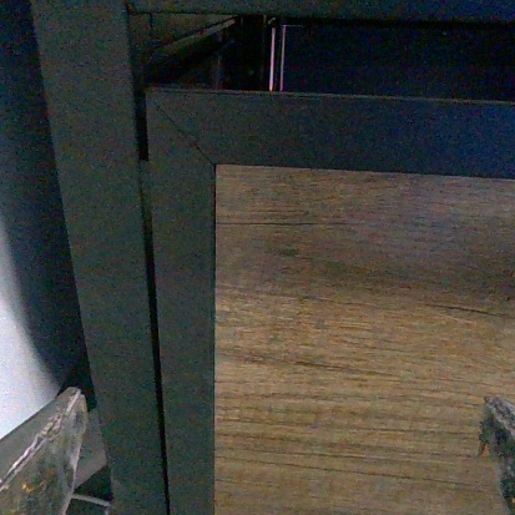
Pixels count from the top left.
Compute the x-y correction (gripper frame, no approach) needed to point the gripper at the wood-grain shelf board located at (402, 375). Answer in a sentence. It's 8.3 cm to the right and 10.3 cm down.
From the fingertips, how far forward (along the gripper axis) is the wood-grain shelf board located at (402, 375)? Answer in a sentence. It's 14.2 cm.
